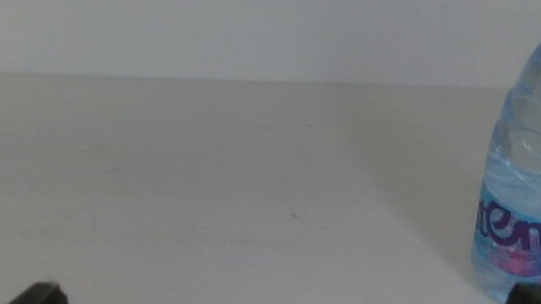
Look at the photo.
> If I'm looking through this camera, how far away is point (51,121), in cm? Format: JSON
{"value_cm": 57.0}
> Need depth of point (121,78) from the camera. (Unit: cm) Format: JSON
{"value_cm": 64.7}
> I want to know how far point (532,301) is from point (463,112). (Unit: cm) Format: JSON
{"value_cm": 50.4}
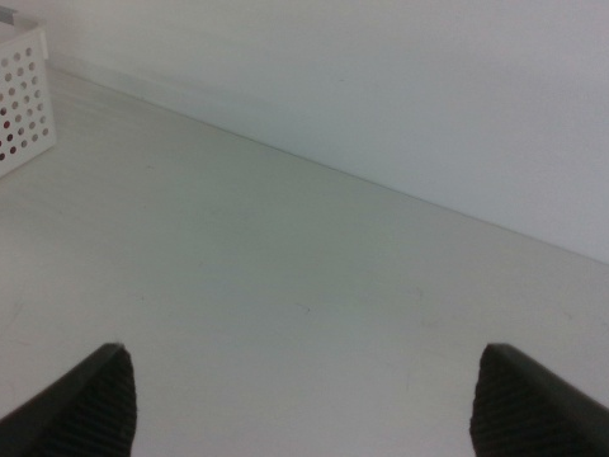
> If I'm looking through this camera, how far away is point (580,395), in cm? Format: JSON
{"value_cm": 9.5}
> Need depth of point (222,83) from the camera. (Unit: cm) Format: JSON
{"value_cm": 69.7}
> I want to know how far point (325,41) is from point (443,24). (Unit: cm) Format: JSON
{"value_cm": 12.4}
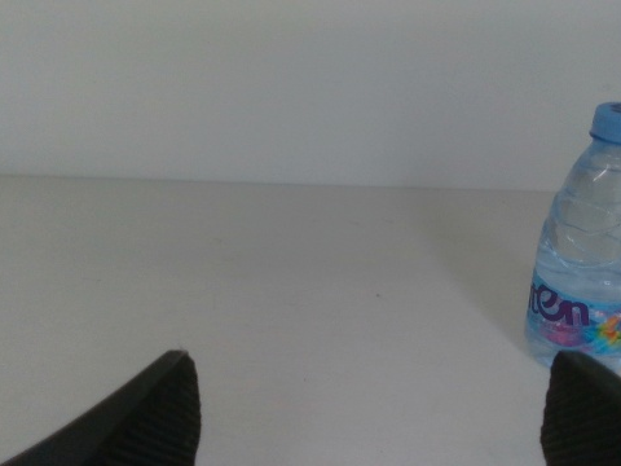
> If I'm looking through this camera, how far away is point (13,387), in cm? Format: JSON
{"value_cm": 37.9}
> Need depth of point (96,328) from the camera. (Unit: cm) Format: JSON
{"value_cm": 43.1}
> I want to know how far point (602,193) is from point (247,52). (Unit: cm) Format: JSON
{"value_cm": 39.5}
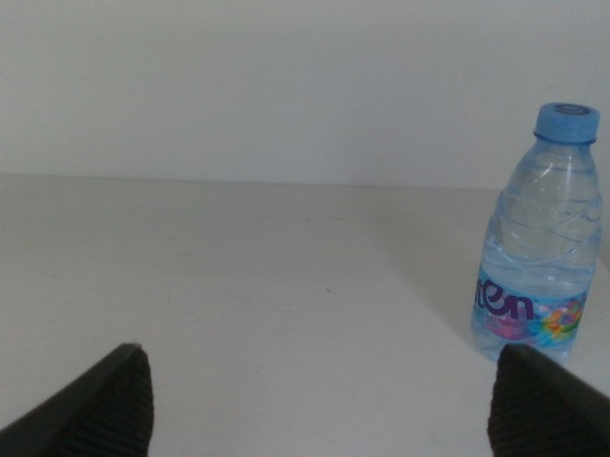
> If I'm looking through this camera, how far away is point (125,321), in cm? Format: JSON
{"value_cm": 42.1}
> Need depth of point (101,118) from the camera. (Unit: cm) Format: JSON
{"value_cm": 63.4}
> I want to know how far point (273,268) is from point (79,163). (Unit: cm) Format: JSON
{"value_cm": 31.2}
